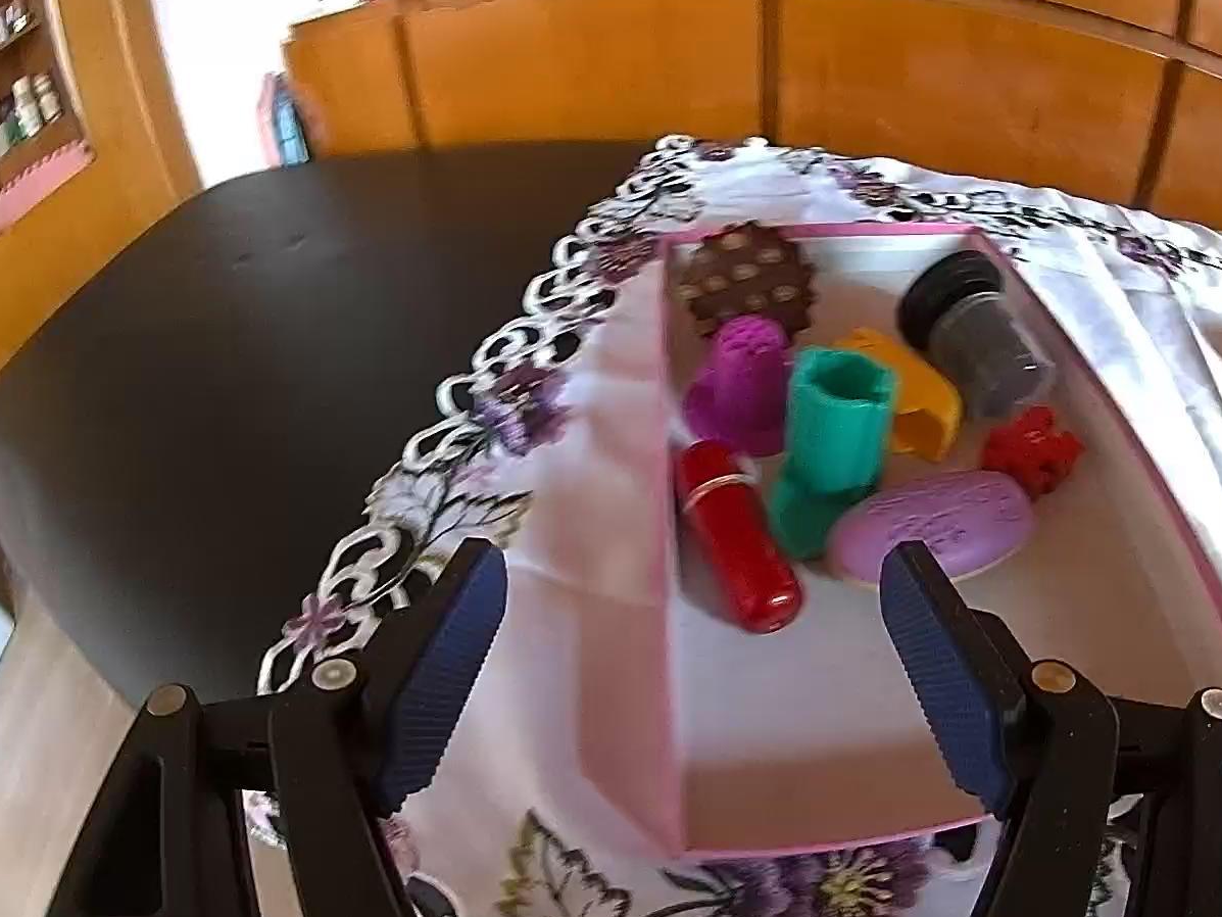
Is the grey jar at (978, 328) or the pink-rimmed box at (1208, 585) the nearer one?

the pink-rimmed box

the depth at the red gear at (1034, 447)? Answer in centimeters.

22.5 centimeters

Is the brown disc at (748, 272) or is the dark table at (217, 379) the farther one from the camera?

the dark table

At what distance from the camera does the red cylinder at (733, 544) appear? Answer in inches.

7.8 inches

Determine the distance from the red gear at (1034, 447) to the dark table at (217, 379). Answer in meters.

0.458 meters

